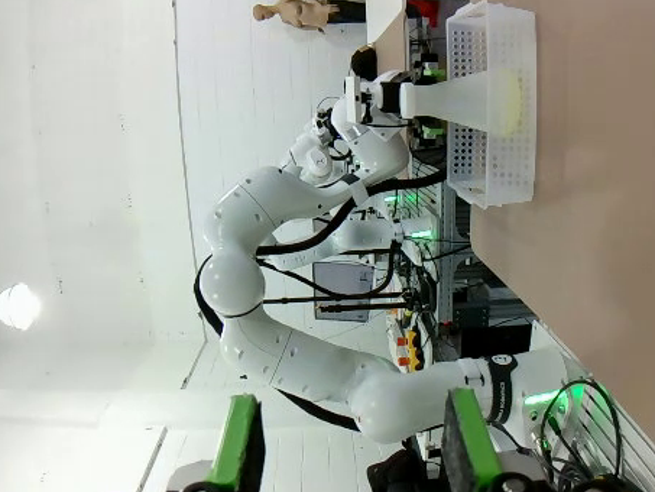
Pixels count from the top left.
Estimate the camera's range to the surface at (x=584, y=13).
49.8 centimeters
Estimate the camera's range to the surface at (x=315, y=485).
308.0 centimeters
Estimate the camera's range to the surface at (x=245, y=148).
418.1 centimeters
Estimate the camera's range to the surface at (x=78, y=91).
397.5 centimeters
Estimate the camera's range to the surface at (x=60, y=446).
325.6 centimeters
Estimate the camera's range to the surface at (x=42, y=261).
439.1 centimeters
